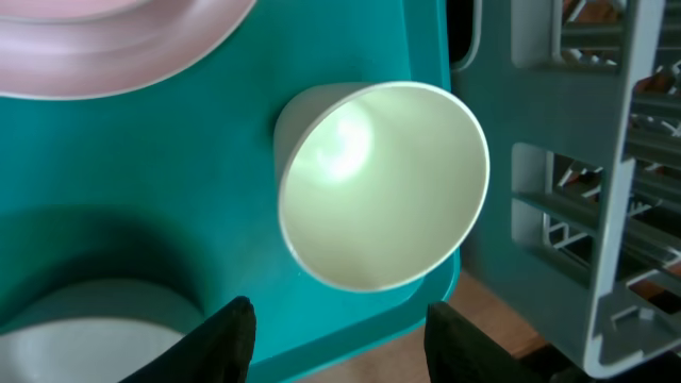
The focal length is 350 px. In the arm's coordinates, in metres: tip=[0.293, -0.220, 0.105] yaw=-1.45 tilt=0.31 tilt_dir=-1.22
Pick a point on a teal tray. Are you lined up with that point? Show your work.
Teal tray: at (138, 190)
Where the gripper would land: (315, 262)
Offset right in the picture ≈ -0.071 m
Offset up in the picture ≈ 0.003 m
Picture right, in the arm's axes = (cos(yaw), sin(yaw)) = (cos(-1.45), sin(-1.45)) = (0.121, -0.993)
Picture up, in the arm's axes = (-sin(yaw), cos(yaw)) = (0.993, 0.121)
Move = offset right × picture right + offset up × picture up = -0.071 × (0.121, -0.993) + 0.003 × (0.993, 0.121) = (-0.006, 0.071) m
Goal = tip + move = (0.293, -0.220) + (-0.006, 0.071) = (0.287, -0.149) m
Distance to move = √((-0.006)² + 0.071²) = 0.071 m
Lined up (within 0.02 m)? 0.071 ≥ 0.02, so no
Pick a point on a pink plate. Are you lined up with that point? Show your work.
Pink plate: at (100, 49)
Where the gripper would land: (315, 262)
Offset right in the picture ≈ -0.070 m
Offset up in the picture ≈ 0.068 m
Picture right, in the arm's axes = (cos(yaw), sin(yaw)) = (cos(-1.45), sin(-1.45)) = (0.121, -0.993)
Picture up, in the arm's axes = (-sin(yaw), cos(yaw)) = (0.993, 0.121)
Move = offset right × picture right + offset up × picture up = -0.070 × (0.121, -0.993) + 0.068 × (0.993, 0.121) = (0.059, 0.078) m
Goal = tip + move = (0.293, -0.220) + (0.059, 0.078) = (0.352, -0.142) m
Distance to move = √(0.059² + 0.078²) = 0.098 m
Lined up (within 0.02 m)? 0.098 ≥ 0.02, so no
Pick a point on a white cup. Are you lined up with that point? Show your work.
White cup: at (381, 154)
Where the gripper would land: (315, 262)
Offset right in the picture ≈ 0.049 m
Offset up in the picture ≈ 0.018 m
Picture right, in the arm's axes = (cos(yaw), sin(yaw)) = (cos(-1.45), sin(-1.45)) = (0.121, -0.993)
Picture up, in the arm's axes = (-sin(yaw), cos(yaw)) = (0.993, 0.121)
Move = offset right × picture right + offset up × picture up = 0.049 × (0.121, -0.993) + 0.018 × (0.993, 0.121) = (0.024, -0.046) m
Goal = tip + move = (0.293, -0.220) + (0.024, -0.046) = (0.317, -0.266) m
Distance to move = √(0.024² + (-0.046)²) = 0.052 m
Lined up (within 0.02 m)? 0.052 ≥ 0.02, so no
